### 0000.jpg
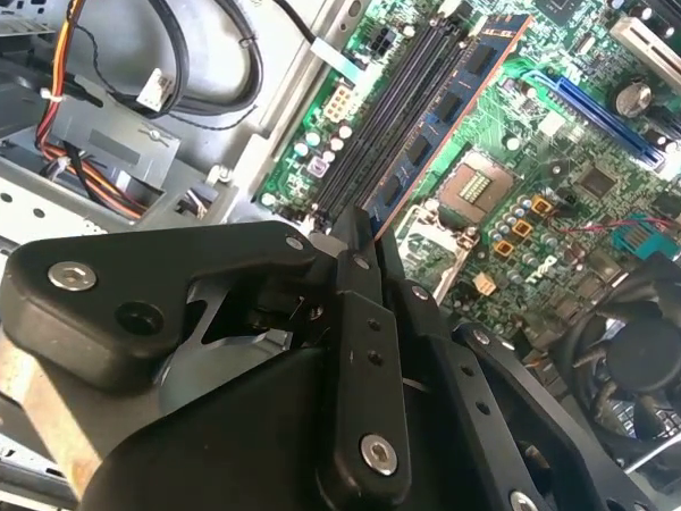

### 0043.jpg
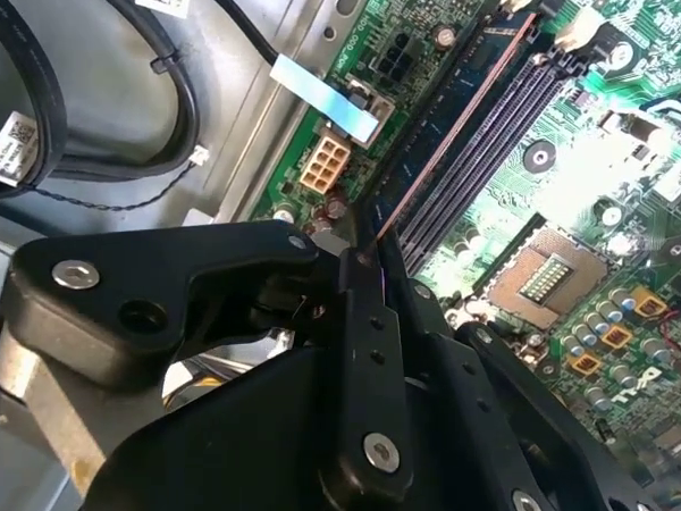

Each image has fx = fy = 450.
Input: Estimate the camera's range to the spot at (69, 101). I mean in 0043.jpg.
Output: ~16.5 cm
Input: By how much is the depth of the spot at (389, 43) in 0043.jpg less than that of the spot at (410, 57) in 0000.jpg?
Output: 10.9 cm
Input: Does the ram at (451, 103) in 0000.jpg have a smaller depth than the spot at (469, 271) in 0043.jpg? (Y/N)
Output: Y
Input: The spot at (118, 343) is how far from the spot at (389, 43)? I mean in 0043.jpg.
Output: ~11.9 cm
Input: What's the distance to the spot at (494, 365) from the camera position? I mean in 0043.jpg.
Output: ~10.5 cm
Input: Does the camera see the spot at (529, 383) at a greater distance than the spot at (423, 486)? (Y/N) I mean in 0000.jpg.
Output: Y
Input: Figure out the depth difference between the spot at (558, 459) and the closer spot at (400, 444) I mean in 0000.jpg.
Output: ~2.0 cm
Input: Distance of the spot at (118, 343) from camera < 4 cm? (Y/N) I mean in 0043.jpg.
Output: N
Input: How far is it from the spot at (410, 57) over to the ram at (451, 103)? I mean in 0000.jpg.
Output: ~12.0 cm
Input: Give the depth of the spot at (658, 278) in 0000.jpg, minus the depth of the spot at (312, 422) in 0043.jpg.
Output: 17.8 cm
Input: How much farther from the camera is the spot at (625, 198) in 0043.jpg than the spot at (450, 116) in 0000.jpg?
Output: 2.4 cm
